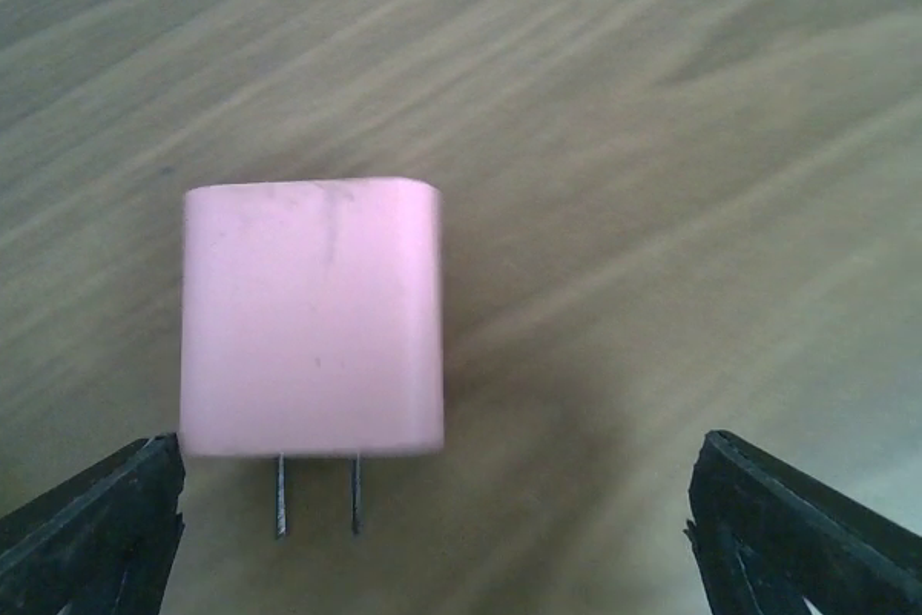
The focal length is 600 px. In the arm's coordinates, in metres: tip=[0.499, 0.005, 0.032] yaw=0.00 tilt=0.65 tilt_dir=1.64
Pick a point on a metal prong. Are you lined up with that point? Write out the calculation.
Metal prong: at (279, 485)
Where the gripper would land if lowered straight down: (439, 459)
Offset right in the image ≈ -0.030 m
Offset up in the image ≈ -0.004 m
Image right, in the arm's axes = (cos(yaw), sin(yaw)) = (cos(0.00), sin(0.00)) = (1.000, 0.000)
Image up, in the arm's axes = (-sin(yaw), cos(yaw)) = (0.000, 1.000)
Move = offset right * image right + offset up * image up = -0.030 * (1.000, 0.000) + (-0.004) * (0.000, 1.000) = (-0.030, -0.004) m
Target = tip + move = (0.499, 0.005) + (-0.030, -0.004) = (0.469, 0.001) m
Distance to move = sqrt((-0.030)^2 + (-0.004)^2) = 0.030 m
Lined up (within 0.02 m)? 0.030 >= 0.02, so no
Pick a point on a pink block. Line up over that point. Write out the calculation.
Pink block: at (313, 278)
Where the gripper would land if lowered straight down: (439, 459)
Offset right in the image ≈ -0.017 m
Offset up in the image ≈ 0.030 m
Image right, in the arm's axes = (cos(yaw), sin(yaw)) = (cos(0.00), sin(0.00)) = (1.000, 0.000)
Image up, in the arm's axes = (-sin(yaw), cos(yaw)) = (0.000, 1.000)
Move = offset right * image right + offset up * image up = -0.017 * (1.000, 0.000) + 0.030 * (0.000, 1.000) = (-0.017, 0.030) m
Target = tip + move = (0.499, 0.005) + (-0.017, 0.030) = (0.482, 0.035) m
Distance to move = sqrt((-0.017)^2 + 0.030^2) = 0.034 m
Lined up already (within 0.02 m)? 0.034 >= 0.02, so no
